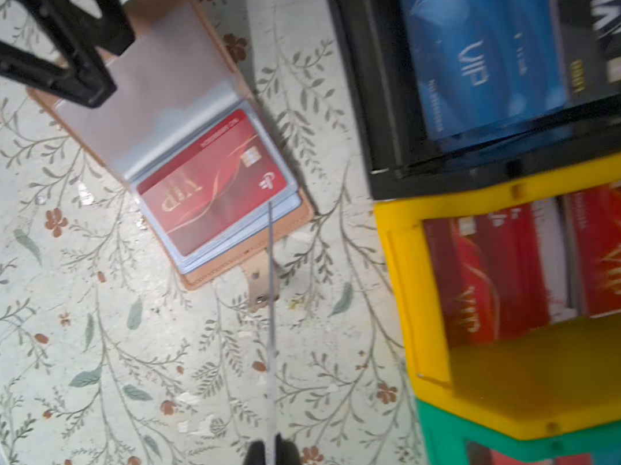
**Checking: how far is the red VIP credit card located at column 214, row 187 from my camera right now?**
0.249 m from the camera.

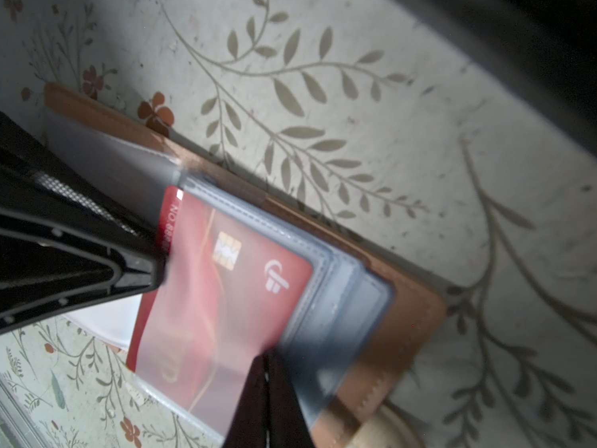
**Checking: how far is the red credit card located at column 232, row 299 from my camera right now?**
0.091 m from the camera.

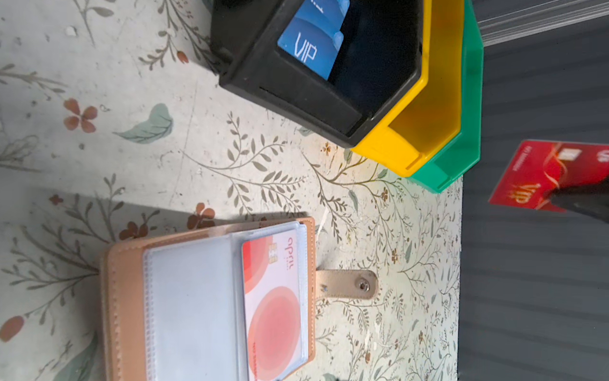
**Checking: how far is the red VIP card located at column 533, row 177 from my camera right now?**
0.222 m from the camera.

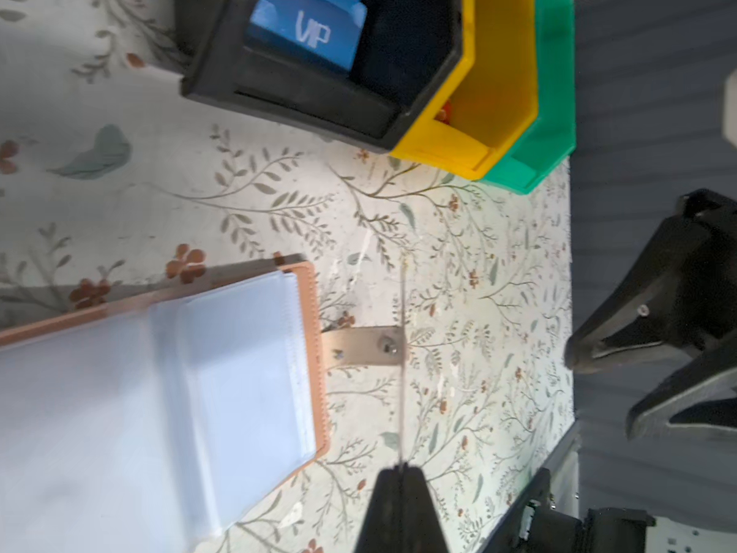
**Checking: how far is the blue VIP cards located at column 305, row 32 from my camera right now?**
0.202 m from the camera.

